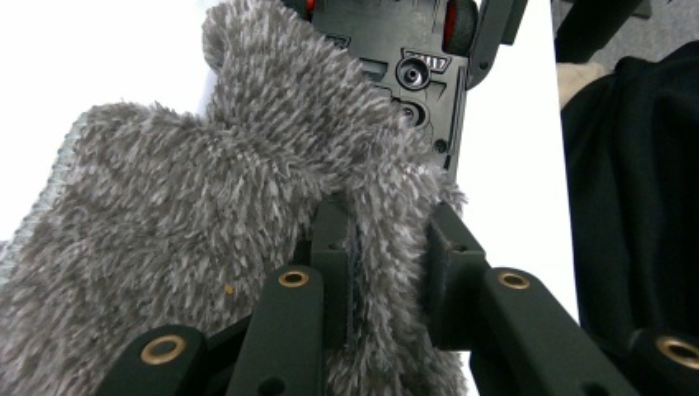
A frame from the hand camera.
**More than 7 centimetres between the camera and the spot at pixel (347,190)?**
yes

**How far are the spot at pixel (347,190) and the spot at pixel (103,152) from each other (cm)? Digits only.**
5.8

**What is the distance between the camera and the spot at pixel (437,319) (cm)? Digits only.**
7.5

**What's the range from the camera to the spot at pixel (566,154) (cm)? Digits only.**
27.2

